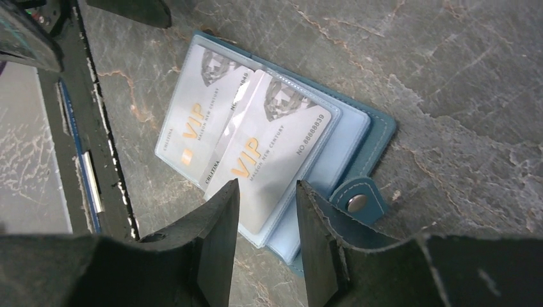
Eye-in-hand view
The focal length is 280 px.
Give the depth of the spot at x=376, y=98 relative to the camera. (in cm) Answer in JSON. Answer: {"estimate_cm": 14.2}
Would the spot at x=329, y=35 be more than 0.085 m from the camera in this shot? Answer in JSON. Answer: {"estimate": true}
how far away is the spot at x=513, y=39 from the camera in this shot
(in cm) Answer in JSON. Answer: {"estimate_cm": 11.3}
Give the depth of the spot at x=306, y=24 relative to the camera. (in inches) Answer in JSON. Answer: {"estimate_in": 6.4}
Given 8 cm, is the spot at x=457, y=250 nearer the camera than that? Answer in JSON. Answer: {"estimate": true}
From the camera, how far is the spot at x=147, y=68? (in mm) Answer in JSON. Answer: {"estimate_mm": 244}
